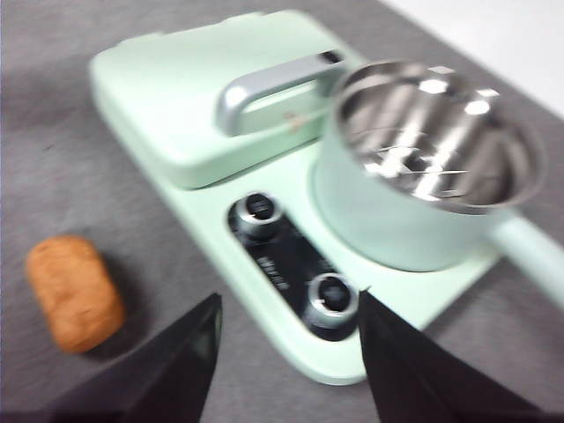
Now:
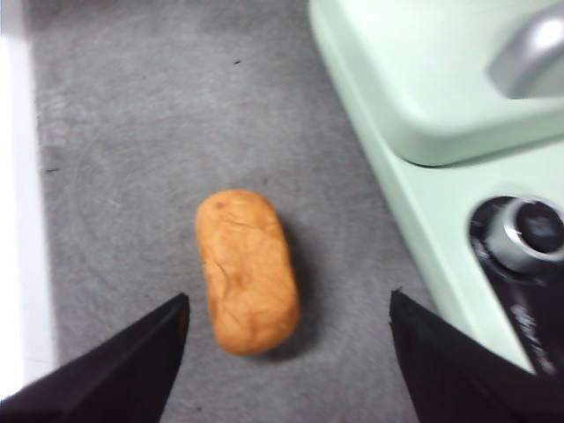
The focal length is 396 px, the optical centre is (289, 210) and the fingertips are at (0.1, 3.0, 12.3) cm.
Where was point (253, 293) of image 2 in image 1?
[78, 299]
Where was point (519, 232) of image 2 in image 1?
[251, 212]
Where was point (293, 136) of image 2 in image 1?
[105, 193]
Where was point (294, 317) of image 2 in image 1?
[117, 311]
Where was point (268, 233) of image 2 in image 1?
[85, 257]
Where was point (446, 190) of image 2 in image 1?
[210, 201]
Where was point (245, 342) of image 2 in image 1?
[78, 335]
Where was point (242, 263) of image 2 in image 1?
[67, 282]
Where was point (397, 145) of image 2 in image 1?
[176, 179]
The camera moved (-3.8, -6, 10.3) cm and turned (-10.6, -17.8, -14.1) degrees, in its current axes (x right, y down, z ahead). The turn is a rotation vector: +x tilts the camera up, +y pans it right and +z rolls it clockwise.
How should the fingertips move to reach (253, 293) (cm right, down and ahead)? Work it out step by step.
Same point in image 1: (78, 299)
Lens distortion: small
Without the rotation = (78, 299) rotated by (10.6, 17.8, 14.1) degrees = (214, 186)
Parallax in y = 186 − 293 = -107 px
Pixels from centre = 186 − 210 = -24 px
Depth = (focal length × move down − pixels from centre × move ahead) ÷ parallax = (396 × (-6) − (-24) × 10.3) ÷ (-107) = (-2376 − (-247.2)) ÷ (-107) = -2128.8 ÷ (-107) = 19.9 cm
Right of the camera = (x − centre x) × depth ÷ focal length = (253 − 289) × 19.9 ÷ 396 = -1.8 cm
Down from the camera = (y − centre y) × depth ÷ focal length = (293 − 210) × 19.9 ÷ 396 = 4.2 cm
Offset = (right, down, depth) − fingertips = (-1.8, 4.2, 19.9) − (0.1, 3.0, 12.3) = (-1.9, 1.2, 7.6) cm
Between the fingers? no
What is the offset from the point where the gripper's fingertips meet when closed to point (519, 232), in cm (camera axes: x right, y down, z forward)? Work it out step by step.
Same point in image 1: (251, 212)
Lens distortion: small
Without the rotation = (251, 212) rotated by (10.6, 17.8, 14.1) degrees = (385, 143)
Parallax in x = 385 − 519 = -134 px
Pixels from centre = 385 − 289 = 96 px
Depth = (focal length × move right − pixels from centre × move ahead) ÷ parallax = (396 × (-3.8) − 96 × 10.3) ÷ (-134) = (-1504.8 − 988.8) ÷ (-134) = -2493.6 ÷ (-134) = 18.6 cm
Right of the camera = (x − centre x) × depth ÷ focal length = (519 − 289) × 18.6 ÷ 396 = 10.8 cm
Down from the camera = (y − centre y) × depth ÷ focal length = (232 − 210) × 18.6 ÷ 396 = 1.0 cm
Offset = (right, down, depth) − fingertips = (10.8, 1.0, 18.6) − (0.1, 3.0, 12.3) = (10.7, -2.0, 6.3) cm
Between the fingers? no
